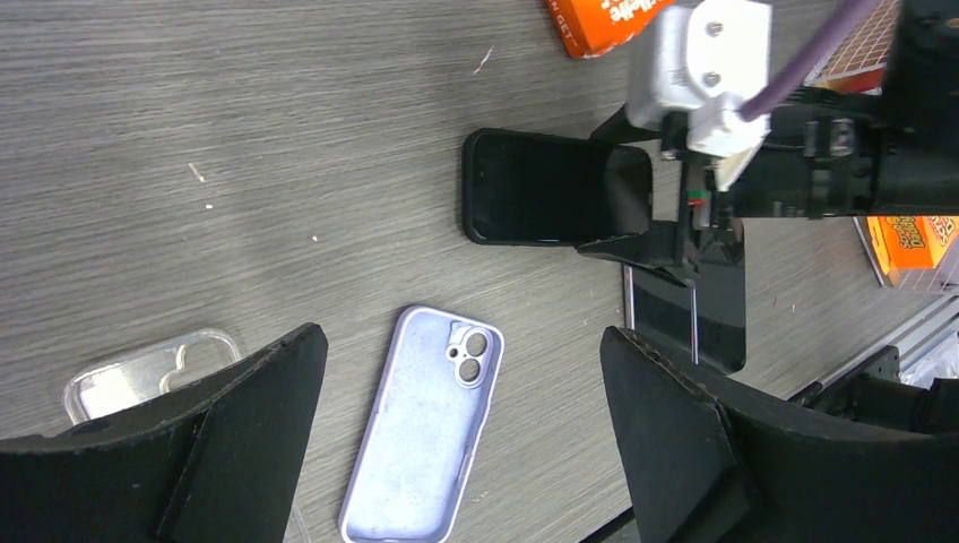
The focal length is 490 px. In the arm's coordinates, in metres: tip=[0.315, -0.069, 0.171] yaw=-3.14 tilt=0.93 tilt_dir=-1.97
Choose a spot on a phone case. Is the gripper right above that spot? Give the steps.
Phone case: pixel (431, 406)
Spot straight below the gripper: (347, 292)
Gap right in the image ~ 0.054 m
Gap up in the image ~ -0.076 m
Image right, in the arm's axes = (cos(yaw), sin(yaw)) = (cos(-3.14), sin(-3.14)) = (-1.000, -0.002)
Image up, in the arm's axes = (-sin(yaw), cos(yaw)) = (0.002, -1.000)
Move = gap right * image right + gap up * image up = 0.054 * (-1.000, -0.002) + (-0.076) * (0.002, -1.000) = (-0.054, 0.076) m
New position = tip + move = (0.315, -0.069) + (-0.054, 0.076) = (0.261, 0.007) m
Distance to move = sqrt((-0.054)**2 + 0.076**2) = 0.093 m
Lined up (within 0.02 m)? 0.093 >= 0.02, so no
